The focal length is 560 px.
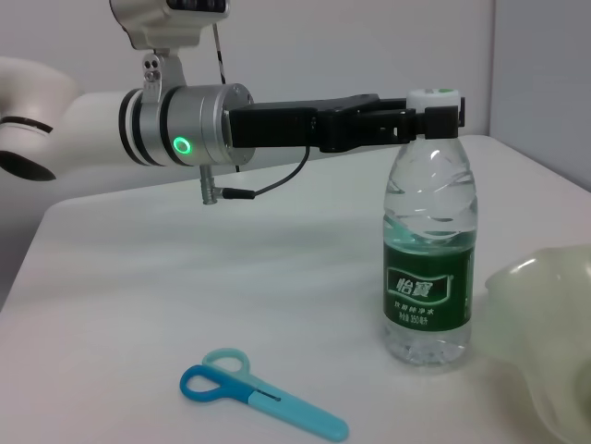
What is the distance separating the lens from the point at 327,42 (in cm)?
71.7

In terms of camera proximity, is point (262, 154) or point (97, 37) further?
point (262, 154)

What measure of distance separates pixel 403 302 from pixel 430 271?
2.9cm

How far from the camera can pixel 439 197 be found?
33.0 centimetres

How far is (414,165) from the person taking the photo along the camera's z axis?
329 mm

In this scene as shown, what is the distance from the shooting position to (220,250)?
0.554 m

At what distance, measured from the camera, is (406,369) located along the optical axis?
38.3 cm

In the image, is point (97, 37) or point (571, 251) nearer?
point (571, 251)

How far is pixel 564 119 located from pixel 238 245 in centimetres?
39.0

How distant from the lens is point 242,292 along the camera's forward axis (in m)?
0.485

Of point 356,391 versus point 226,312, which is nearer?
point 356,391

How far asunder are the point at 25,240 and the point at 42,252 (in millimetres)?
182

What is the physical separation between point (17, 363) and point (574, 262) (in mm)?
414

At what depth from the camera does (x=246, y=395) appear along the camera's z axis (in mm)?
364

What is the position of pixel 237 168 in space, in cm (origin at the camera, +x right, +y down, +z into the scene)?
(-8.7, -7.4, 75.9)

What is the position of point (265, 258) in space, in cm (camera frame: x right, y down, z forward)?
(-3.5, 3.3, 53.4)

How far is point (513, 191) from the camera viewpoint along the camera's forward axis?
2.043 feet

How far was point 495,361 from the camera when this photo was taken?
1.258 feet

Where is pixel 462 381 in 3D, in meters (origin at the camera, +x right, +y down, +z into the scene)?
(0.105, 0.103, 0.369)

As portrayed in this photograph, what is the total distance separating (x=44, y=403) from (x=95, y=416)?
42 mm

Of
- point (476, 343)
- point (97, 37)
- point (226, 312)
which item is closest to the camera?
point (476, 343)

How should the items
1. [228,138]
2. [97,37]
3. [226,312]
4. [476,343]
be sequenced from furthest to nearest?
[97,37]
[226,312]
[228,138]
[476,343]

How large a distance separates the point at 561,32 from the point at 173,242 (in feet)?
1.547
